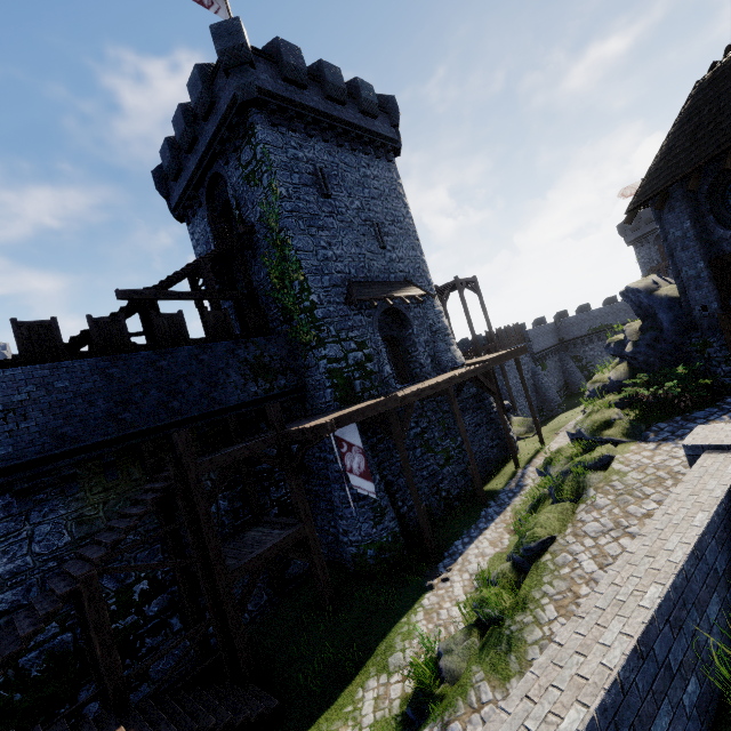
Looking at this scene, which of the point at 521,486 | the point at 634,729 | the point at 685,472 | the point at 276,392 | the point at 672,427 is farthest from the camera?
the point at 521,486

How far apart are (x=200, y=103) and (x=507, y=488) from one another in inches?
913

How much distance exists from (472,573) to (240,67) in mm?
21473

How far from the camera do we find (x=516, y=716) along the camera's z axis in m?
2.56

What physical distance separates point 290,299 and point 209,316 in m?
3.50

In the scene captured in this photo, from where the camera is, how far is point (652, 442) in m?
11.4

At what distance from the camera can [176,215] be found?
893 inches

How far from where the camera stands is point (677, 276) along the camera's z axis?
45.9 feet

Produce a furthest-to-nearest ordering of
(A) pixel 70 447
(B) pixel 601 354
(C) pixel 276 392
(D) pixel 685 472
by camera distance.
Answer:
1. (B) pixel 601 354
2. (C) pixel 276 392
3. (A) pixel 70 447
4. (D) pixel 685 472

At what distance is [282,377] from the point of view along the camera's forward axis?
16.4 m

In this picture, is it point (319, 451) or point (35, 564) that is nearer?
point (35, 564)

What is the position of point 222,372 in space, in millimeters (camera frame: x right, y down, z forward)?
(-5629, 292, 14352)

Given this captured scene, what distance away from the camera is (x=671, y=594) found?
129 inches

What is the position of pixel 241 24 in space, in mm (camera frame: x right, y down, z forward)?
(-5189, -14276, 15305)

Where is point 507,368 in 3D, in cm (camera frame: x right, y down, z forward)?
(1328, 27, 3412)

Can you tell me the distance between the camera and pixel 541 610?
7570mm

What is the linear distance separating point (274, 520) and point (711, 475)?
12.2 metres

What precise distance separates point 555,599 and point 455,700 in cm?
282

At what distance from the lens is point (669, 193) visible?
1309cm

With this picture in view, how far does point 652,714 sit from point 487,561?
993 centimetres

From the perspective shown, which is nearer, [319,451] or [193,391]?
[193,391]

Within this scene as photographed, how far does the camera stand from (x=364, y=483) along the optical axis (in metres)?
12.2

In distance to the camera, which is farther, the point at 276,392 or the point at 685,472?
the point at 276,392
